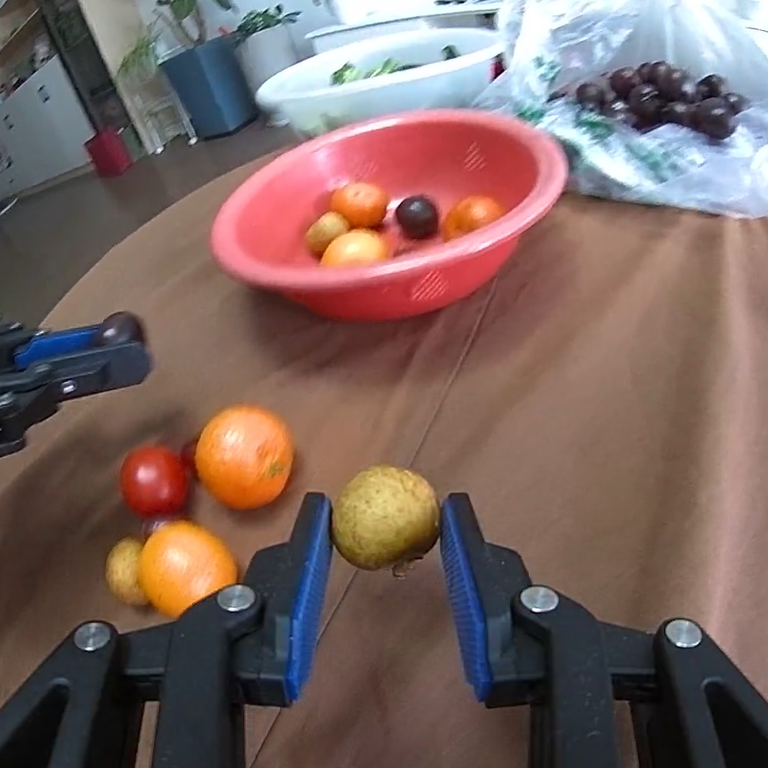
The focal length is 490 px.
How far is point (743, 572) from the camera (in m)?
0.125
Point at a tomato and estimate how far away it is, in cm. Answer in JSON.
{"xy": [154, 479], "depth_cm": 18.5}
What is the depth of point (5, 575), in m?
0.195
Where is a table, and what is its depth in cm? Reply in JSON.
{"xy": [700, 453], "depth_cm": 15.3}
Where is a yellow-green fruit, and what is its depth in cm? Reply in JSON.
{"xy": [384, 517], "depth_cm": 10.9}
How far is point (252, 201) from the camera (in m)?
0.274
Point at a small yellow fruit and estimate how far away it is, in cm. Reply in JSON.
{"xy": [125, 573], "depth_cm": 16.1}
